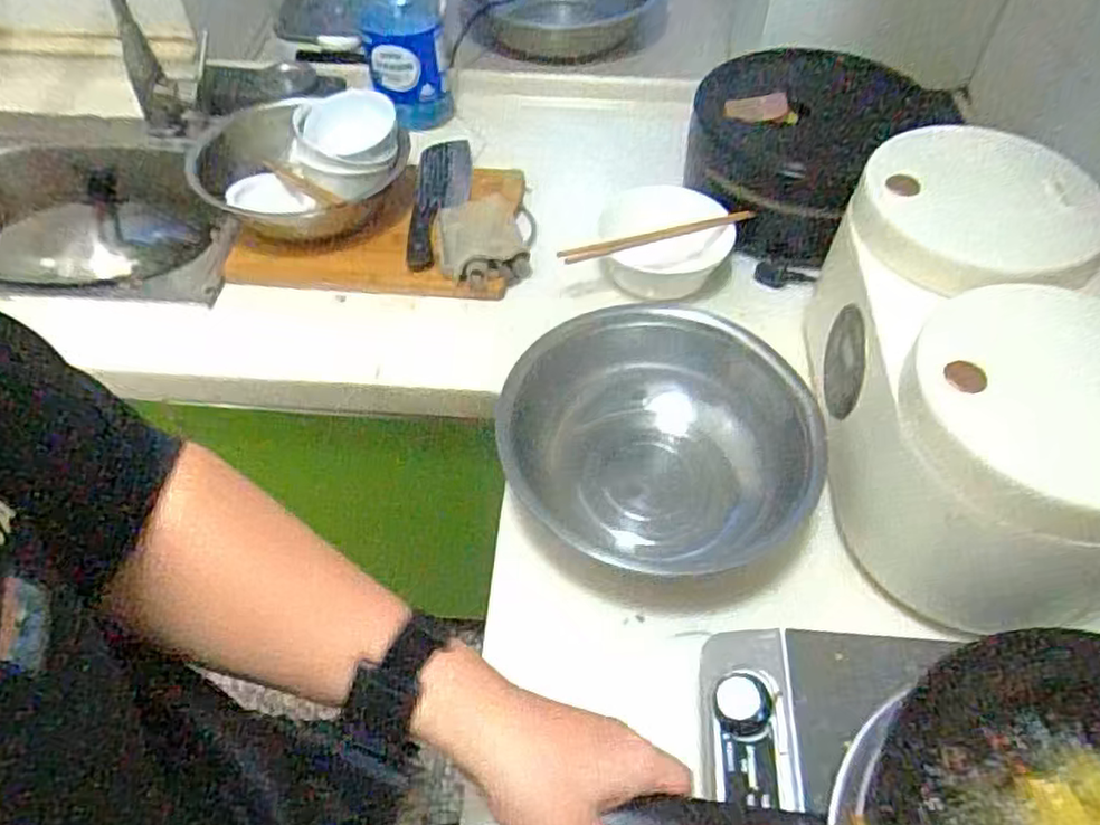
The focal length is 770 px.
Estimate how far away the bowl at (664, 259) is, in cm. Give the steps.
Endpoints: (598, 235), (736, 235)
Actual size ≈ 17.1 cm
Size in the image = 736 - 598 = 138 px
Depth = focal length * actual size / size in the image = 770 * 17.1 / 138 = 95.4 cm
